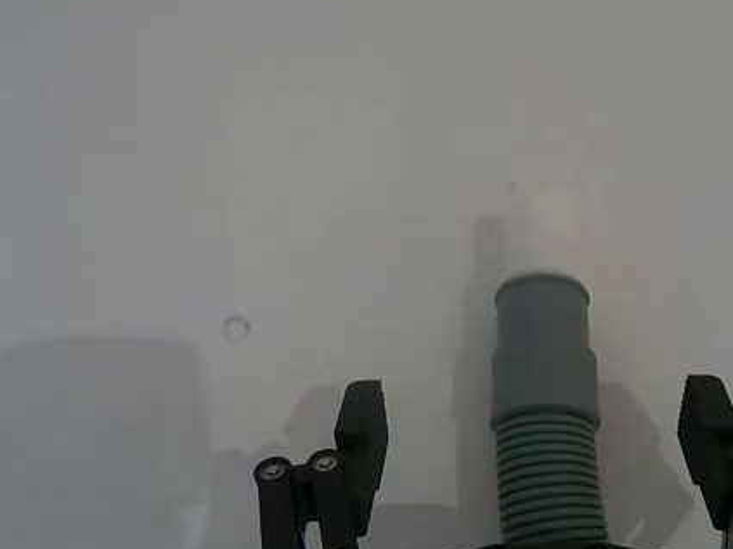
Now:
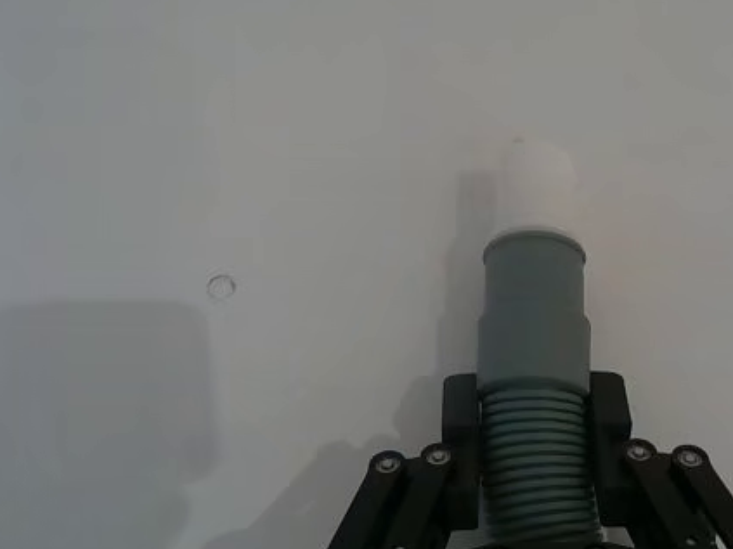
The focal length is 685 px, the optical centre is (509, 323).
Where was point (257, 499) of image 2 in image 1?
hidden
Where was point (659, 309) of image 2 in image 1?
[654, 354]
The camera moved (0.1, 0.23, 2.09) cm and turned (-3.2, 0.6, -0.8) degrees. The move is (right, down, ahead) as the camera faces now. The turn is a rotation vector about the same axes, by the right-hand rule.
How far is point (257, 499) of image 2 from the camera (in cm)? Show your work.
In image 1: hidden, so can't triangulate
Depth by eye ≈ 15.4 cm
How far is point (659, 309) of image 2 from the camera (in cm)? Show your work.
In image 1: (654, 354)
Lens distortion: small
With the camera's turn undone = (654, 354) rotated by (3.2, -0.6, 0.8) degrees = (646, 318)
Shift in x = 646 - 659 = -13 px
Pixels from centre = 646 - 509 = 137 px
Depth = (focal length · move right - pixels from centre · move ahead) / shift = (685 · 0.1 - 137 · 2.09) / (-13) = (68.5 - 286.33) / (-13) = -217.83 / (-13) = 16.8 cm
